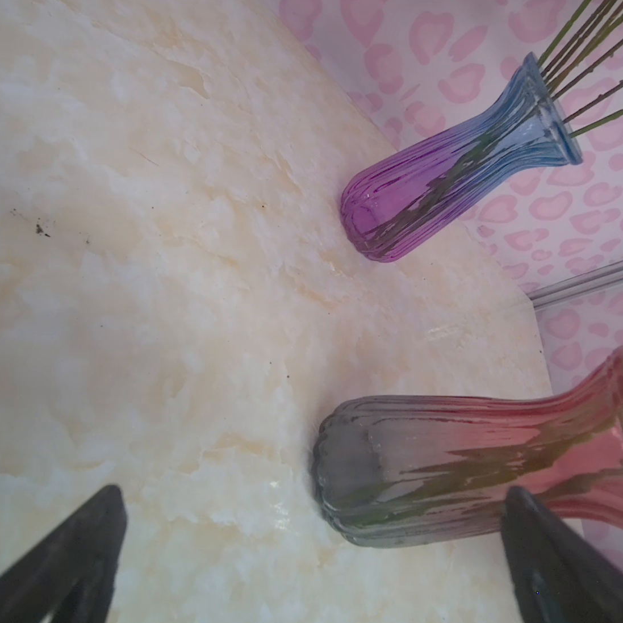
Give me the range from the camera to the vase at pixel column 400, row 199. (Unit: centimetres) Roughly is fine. 40cm
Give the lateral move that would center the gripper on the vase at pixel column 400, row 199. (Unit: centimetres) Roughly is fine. 10cm right
